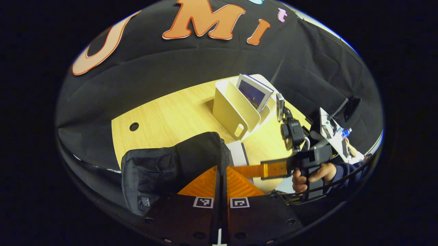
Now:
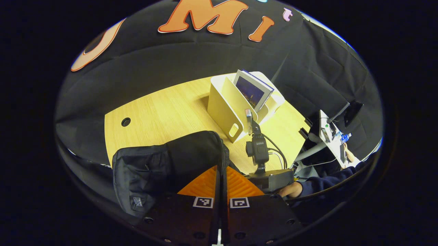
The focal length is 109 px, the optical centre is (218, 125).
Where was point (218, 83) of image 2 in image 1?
[222, 87]
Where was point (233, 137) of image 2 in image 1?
[238, 137]
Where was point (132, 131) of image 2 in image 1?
[141, 135]
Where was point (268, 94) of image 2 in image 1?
[269, 95]
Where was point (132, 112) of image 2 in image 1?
[140, 117]
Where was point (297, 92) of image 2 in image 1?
[296, 91]
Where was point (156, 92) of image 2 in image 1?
[161, 97]
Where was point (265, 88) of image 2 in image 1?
[266, 90]
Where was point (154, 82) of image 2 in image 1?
[160, 87]
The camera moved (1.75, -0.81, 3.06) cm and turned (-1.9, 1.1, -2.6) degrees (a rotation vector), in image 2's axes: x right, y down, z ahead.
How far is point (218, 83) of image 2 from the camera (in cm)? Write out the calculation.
Match in image 1: (222, 87)
Lens distortion: too large to triangulate
Depth ≈ 43.0 cm
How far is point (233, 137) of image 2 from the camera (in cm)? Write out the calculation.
Match in image 1: (238, 137)
Lens distortion: small
With the camera's turn undone = (238, 137) rotated by (1.9, -1.1, 2.6) degrees = (235, 134)
Parallax in y = 134 - 137 = -3 px, too small to triangulate
Depth ≈ 43.7 cm
